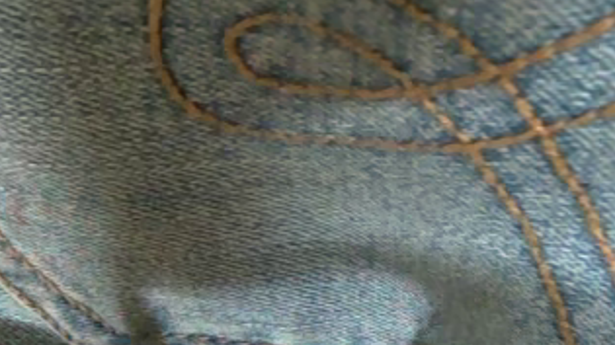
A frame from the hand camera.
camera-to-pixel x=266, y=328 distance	11 centimetres
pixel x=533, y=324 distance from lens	10 centimetres
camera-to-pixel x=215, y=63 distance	9 centimetres
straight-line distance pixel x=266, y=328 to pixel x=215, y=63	4 centimetres
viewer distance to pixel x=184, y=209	10 centimetres
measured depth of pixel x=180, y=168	10 centimetres
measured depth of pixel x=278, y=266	10 centimetres
